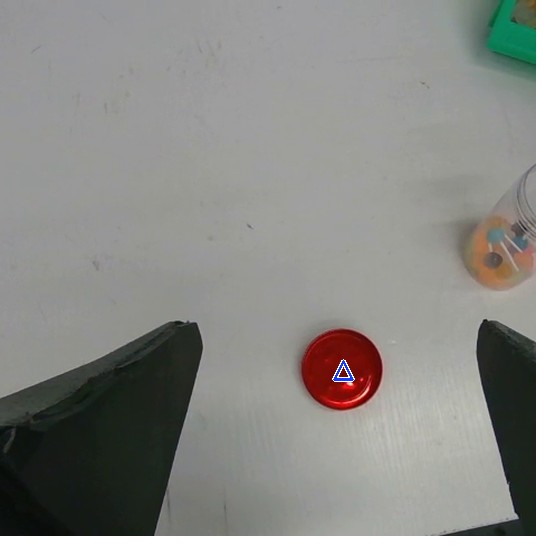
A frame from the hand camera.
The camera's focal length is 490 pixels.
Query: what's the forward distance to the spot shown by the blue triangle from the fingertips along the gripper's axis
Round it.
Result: 11 cm
